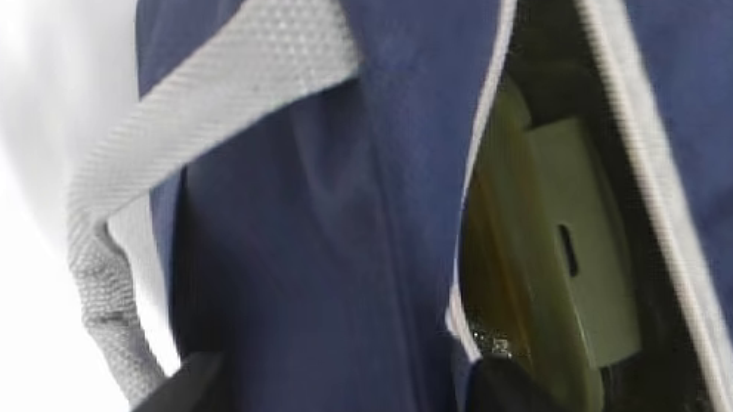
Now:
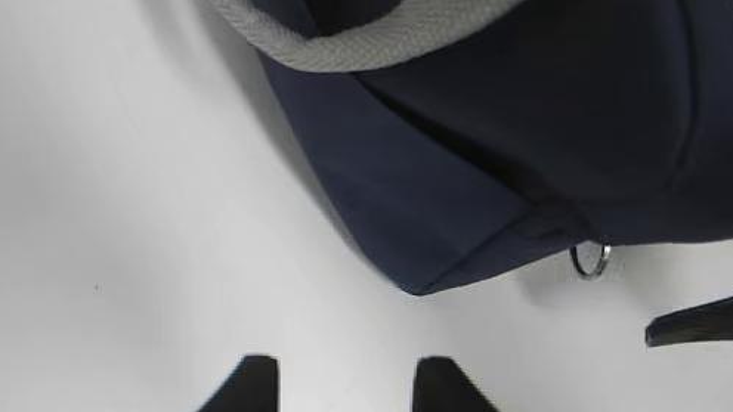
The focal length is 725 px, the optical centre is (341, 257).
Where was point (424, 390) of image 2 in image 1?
on the gripper
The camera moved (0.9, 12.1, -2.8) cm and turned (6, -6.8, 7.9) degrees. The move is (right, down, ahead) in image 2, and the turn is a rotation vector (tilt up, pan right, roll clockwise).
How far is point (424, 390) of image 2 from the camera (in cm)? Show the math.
Same point in image 1: it moves with the camera, so can't triangulate
Depth by eye ≈ 10.7 cm
